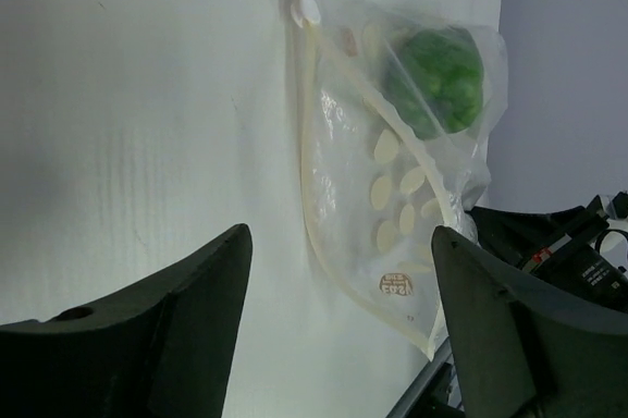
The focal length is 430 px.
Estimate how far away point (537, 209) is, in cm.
71.7
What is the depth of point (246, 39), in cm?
20.9
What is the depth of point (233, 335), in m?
0.125
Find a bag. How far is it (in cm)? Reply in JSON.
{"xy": [348, 192], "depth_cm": 31.4}
